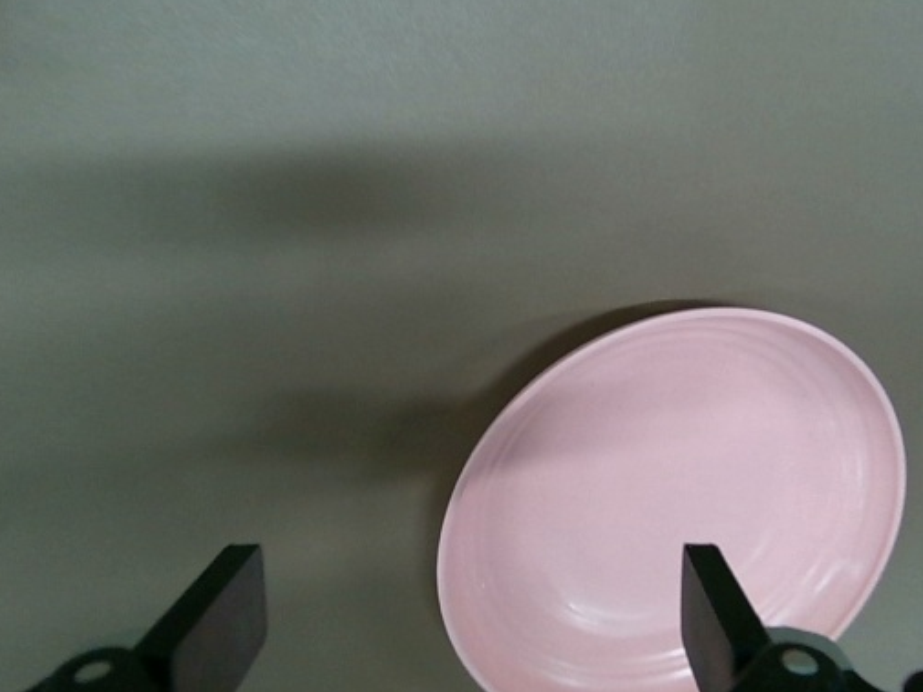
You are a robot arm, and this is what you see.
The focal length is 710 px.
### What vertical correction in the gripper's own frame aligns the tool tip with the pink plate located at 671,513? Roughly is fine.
Down 4 cm

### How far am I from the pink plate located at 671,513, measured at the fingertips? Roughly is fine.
Approximately 16 cm

